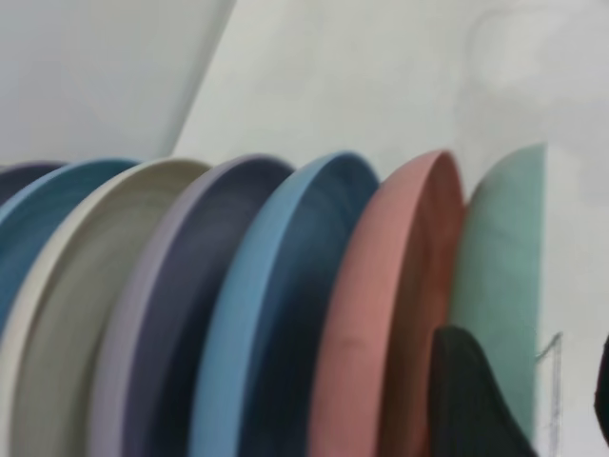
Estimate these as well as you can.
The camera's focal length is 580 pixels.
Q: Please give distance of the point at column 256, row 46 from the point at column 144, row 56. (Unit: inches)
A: 4.3 in.
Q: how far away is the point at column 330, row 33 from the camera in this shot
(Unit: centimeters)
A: 47.1 cm.
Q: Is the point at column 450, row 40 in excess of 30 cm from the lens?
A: Yes.
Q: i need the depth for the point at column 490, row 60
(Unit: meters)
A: 0.421 m.
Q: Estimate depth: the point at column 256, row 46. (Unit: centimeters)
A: 48.5 cm.
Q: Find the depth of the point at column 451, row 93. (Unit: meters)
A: 0.419 m.
